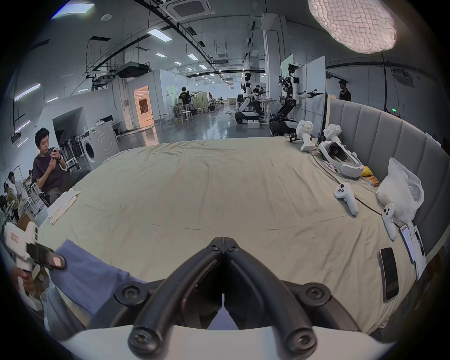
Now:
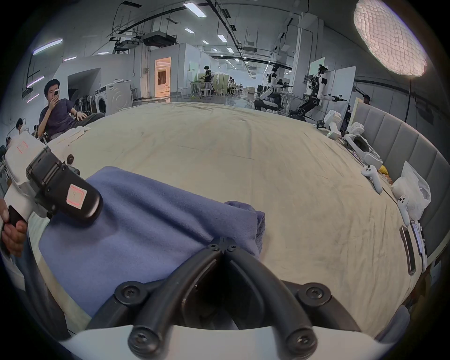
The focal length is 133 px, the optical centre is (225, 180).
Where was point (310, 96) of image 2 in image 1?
[286, 99]
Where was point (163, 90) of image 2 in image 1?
[147, 118]
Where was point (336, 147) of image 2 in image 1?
[306, 168]
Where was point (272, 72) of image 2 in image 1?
[245, 81]
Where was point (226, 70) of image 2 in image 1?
[204, 86]
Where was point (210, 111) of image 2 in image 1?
[178, 158]
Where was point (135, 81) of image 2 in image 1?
[118, 115]
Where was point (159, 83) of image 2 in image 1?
[142, 112]
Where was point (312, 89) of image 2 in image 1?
[286, 91]
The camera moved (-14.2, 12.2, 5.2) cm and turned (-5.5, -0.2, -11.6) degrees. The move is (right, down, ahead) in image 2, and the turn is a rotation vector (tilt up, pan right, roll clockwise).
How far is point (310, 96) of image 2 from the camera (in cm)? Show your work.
Same point in image 1: (286, 99)
Lens distortion: too large to triangulate
Estimated depth ≈ 186.1 cm
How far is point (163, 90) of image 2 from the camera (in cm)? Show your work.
Same point in image 1: (147, 118)
Lens distortion: too large to triangulate
Estimated depth ≈ 554.6 cm
